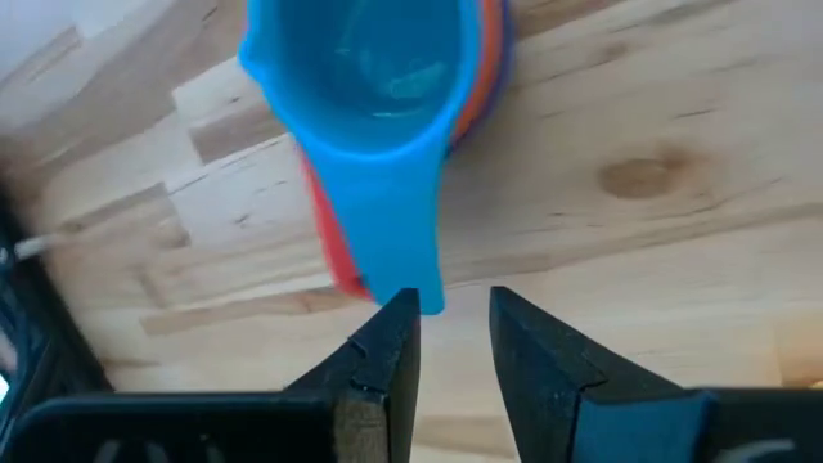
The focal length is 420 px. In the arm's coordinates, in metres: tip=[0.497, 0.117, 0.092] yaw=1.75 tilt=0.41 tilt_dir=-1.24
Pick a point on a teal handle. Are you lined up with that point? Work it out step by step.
Teal handle: at (386, 219)
Spot straight below the gripper: (523, 196)
Error right in the picture ≈ -0.034 m
Error up in the picture ≈ 0.009 m (measured in the arm's xy plane; from this camera angle, the point appears below the landing spot)
Picture right, in the arm's axes = (cos(yaw), sin(yaw)) = (cos(1.75), sin(1.75)) = (-0.178, 0.984)
Picture up, in the arm's axes = (-sin(yaw), cos(yaw)) = (-0.984, -0.178)
Move = error right × picture right + error up × picture up = -0.034 × (-0.178, 0.984) + 0.009 × (-0.984, -0.178) = (-0.003, -0.035) m
New position = tip + move = (0.497, 0.117) + (-0.003, -0.035) = (0.494, 0.082) m
Length of the move = √((-0.003)² + (-0.035)²) = 0.035 m
Lined up (within 0.02 m)? 0.035 ≥ 0.02, so no
